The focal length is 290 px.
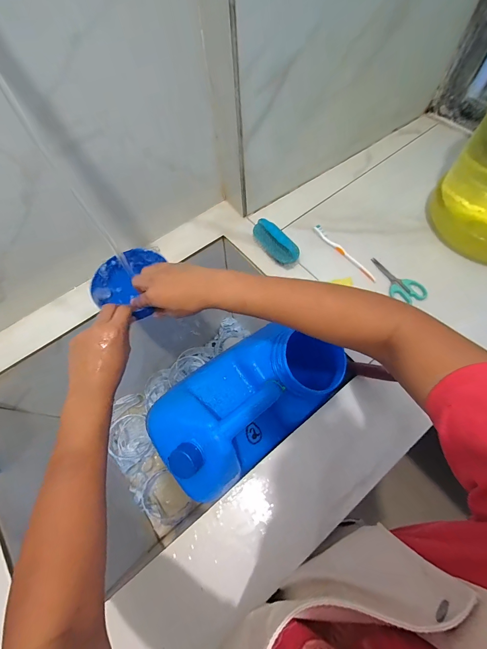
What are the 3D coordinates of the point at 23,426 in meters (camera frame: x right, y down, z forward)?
(-0.456, 0.211, 0.601)

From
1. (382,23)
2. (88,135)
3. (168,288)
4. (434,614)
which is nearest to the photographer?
(434,614)

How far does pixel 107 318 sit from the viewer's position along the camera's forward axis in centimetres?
37.0

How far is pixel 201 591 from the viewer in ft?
1.255

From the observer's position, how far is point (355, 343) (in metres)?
0.305

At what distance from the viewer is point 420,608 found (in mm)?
191

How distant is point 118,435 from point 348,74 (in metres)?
0.999

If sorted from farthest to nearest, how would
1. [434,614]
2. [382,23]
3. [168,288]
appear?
[382,23] > [168,288] > [434,614]

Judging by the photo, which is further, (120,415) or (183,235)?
(120,415)

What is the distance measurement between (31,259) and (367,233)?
0.678m

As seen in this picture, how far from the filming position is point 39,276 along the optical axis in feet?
1.836

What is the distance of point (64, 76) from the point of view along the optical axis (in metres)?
0.376

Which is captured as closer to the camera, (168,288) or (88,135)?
(168,288)

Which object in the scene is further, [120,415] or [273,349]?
[120,415]

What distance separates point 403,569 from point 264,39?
66.6 cm

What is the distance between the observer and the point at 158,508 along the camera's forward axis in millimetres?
757

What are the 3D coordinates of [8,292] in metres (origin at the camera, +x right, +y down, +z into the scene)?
(-0.424, -0.058, 0.525)

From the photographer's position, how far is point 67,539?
25.0 cm

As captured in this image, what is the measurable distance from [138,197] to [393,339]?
50.8 centimetres

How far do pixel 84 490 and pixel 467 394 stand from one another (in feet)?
1.124

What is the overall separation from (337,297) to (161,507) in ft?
2.456

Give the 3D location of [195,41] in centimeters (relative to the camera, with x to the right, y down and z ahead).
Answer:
(-7.2, -42.6, 43.7)

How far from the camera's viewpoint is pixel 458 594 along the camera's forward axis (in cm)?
17.6
